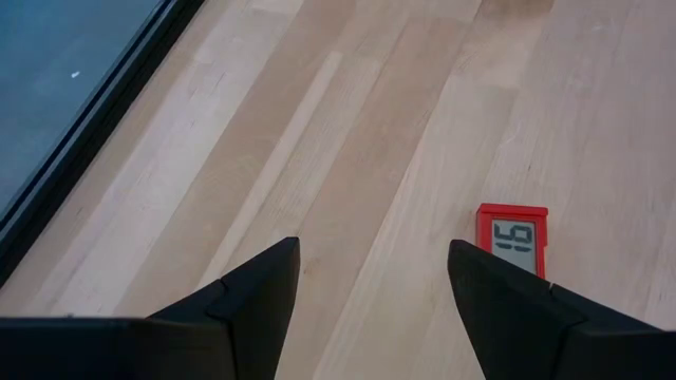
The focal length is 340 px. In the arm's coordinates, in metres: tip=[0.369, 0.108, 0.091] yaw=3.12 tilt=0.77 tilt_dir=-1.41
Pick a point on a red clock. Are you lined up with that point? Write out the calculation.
Red clock: at (510, 225)
Going straight down, the gripper lands at: (389, 293)
Offset right in the picture: about 0.069 m
Offset up in the picture: about 0.033 m
Picture right, in the arm's axes = (cos(yaw), sin(yaw)) = (cos(3.12), sin(3.12)) = (-1.000, 0.022)
Picture up, in the arm's axes = (-sin(yaw), cos(yaw)) = (-0.022, -1.000)
Move = offset right * picture right + offset up * picture up = 0.069 * (-1.000, 0.022) + 0.033 * (-0.022, -1.000) = (-0.070, -0.031) m
New position = tip + move = (0.369, 0.108) + (-0.070, -0.031) = (0.299, 0.077) m
Distance to move = sqrt((-0.070)^2 + (-0.031)^2) = 0.077 m
Lined up (within 0.02 m)? 0.077 >= 0.02, so no
